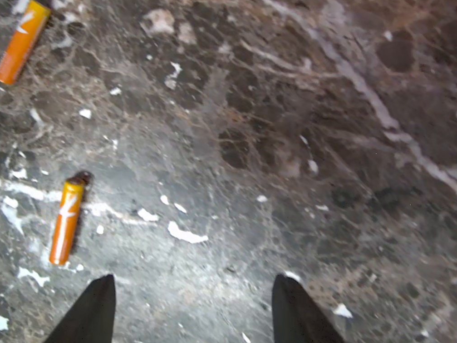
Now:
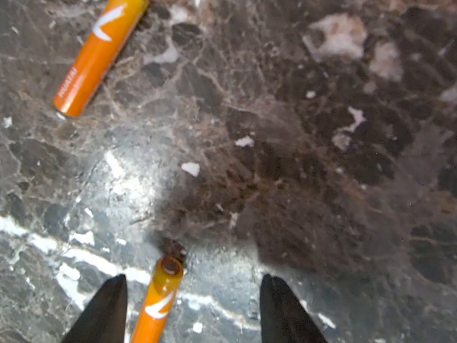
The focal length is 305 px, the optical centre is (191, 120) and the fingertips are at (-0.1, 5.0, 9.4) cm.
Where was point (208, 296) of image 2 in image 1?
[104, 204]
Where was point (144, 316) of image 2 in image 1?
[59, 217]
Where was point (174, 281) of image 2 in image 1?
[77, 189]
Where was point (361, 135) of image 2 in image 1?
[180, 79]
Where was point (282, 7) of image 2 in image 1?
[127, 7]
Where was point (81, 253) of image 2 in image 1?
[17, 186]
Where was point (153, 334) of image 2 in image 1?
[66, 229]
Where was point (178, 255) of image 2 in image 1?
[82, 176]
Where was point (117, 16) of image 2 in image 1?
[30, 18]
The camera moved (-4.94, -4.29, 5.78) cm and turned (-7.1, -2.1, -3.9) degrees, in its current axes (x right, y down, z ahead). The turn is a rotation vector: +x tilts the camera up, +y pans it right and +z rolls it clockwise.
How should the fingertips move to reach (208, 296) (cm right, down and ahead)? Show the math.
In image 1: (104, 204)
Lens distortion: small
With the camera's turn undone = (104, 204) rotated by (7.1, 2.1, 3.9) degrees = (114, 158)
Shift in y = 158 - 296 = -138 px
Pixels from centre = 158 - 120 = 38 px
Depth = (focal length * move down - pixels from centre * move ahead) / shift = (305 * (-4.29) - 38 * 5.78) / (-138) = (-1308.45 - 219.64) / (-138) = -1528.09 / (-138) = 11.1 cm
Right of the camera ≈ 0.6 cm
Down from the camera ≈ 6.0 cm
From the fingertips = (right, down, depth) - fingertips = (0.6, 6.0, 11.1) - (-0.1, 5.0, 9.4) = (0.7, 1.0, 1.7) cm
Between the fingers? maybe
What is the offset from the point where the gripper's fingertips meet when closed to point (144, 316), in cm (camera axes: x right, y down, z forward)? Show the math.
In image 1: (59, 217)
Lens distortion: small
With the camera's turn undone = (59, 217) rotated by (7.1, 2.1, 3.9) degrees = (71, 167)
Shift in y = 167 - 316 = -149 px
Pixels from centre = 167 - 120 = 47 px
Depth = (focal length * move down - pixels from centre * move ahead) / shift = (305 * (-4.29) - 47 * 5.78) / (-149) = (-1308.45 - 271.66) / (-149) = -1580.11 / (-149) = 10.6 cm
Right of the camera ≈ -1.6 cm
Down from the camera ≈ 6.3 cm
From the fingertips = (right, down, depth) - fingertips = (-1.6, 6.3, 10.6) - (-0.1, 5.0, 9.4) = (-1.5, 1.3, 1.2) cm
Between the fingers? maybe
